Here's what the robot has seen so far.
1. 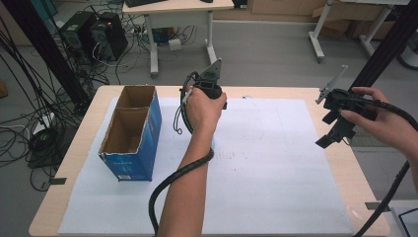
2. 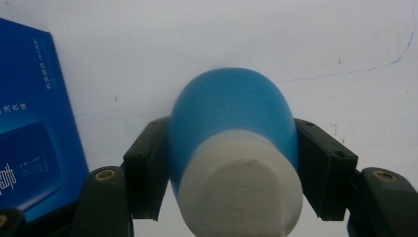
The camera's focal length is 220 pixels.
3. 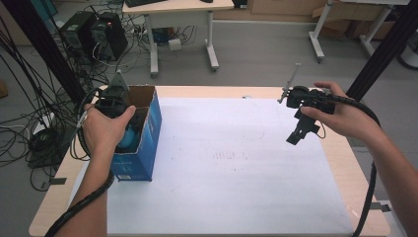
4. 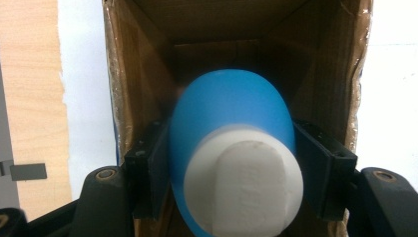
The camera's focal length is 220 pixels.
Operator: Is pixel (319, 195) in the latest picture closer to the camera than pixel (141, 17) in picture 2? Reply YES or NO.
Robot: YES
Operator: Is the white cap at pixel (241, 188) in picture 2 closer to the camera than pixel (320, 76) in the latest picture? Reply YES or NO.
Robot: YES
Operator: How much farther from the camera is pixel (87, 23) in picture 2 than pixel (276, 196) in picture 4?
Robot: 0.181 m
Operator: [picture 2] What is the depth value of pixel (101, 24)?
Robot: 0.245 m
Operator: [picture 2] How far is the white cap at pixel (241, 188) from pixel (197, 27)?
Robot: 0.222 m
